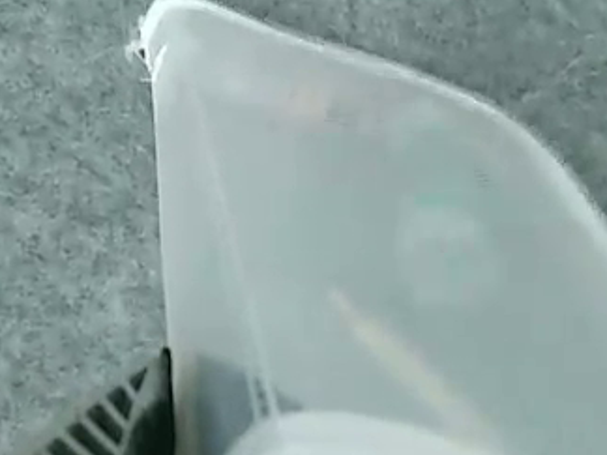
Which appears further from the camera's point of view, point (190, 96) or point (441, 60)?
point (441, 60)

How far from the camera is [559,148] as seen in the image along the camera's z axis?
0.311 metres

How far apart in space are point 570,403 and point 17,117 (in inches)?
7.92

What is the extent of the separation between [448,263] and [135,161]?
108 mm

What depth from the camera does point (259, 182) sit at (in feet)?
0.831

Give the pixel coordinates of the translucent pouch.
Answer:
[414, 302]

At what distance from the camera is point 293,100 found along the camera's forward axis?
10.96 inches

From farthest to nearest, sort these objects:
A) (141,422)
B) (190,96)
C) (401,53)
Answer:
(401,53) > (190,96) > (141,422)

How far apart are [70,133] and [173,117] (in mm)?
37

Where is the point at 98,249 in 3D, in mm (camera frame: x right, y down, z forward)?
(-68, 7, 276)

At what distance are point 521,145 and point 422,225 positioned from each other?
0.198 feet

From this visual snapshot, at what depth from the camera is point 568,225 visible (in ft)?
0.995

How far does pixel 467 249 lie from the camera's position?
0.278m

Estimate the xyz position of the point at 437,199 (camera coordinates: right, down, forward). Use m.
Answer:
(0.044, -0.009, 0.282)

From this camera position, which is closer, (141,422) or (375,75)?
(141,422)

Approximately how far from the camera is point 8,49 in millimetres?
278

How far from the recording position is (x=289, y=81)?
0.282 metres

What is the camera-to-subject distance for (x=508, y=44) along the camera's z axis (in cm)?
31.4
